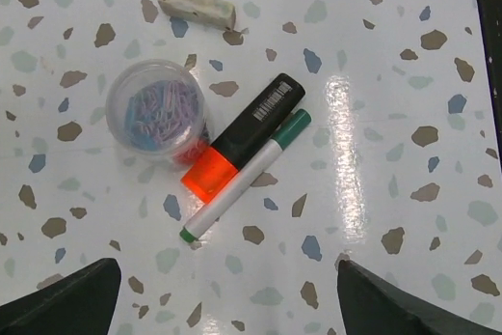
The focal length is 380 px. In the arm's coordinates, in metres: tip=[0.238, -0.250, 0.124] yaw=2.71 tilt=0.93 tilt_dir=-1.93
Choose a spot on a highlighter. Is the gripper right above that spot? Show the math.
Highlighter: pixel (249, 131)
Where the gripper would land: (248, 255)
Gap right in the picture ≈ 0.001 m
Gap up in the picture ≈ 0.083 m
Picture right, in the arm's axes = (cos(yaw), sin(yaw)) = (cos(2.71), sin(2.71)) = (-0.908, 0.418)
Picture up, in the arm's axes = (-sin(yaw), cos(yaw)) = (-0.418, -0.908)
Move = gap right × picture right + gap up × picture up = 0.001 × (-0.908, 0.418) + 0.083 × (-0.418, -0.908) = (-0.036, -0.075) m
Goal = tip + move = (0.238, -0.250) + (-0.036, -0.075) = (0.202, -0.325) m
Distance to move = √((-0.036)² + (-0.075)²) = 0.083 m
Lined up (within 0.02 m)? 0.083 ≥ 0.02, so no
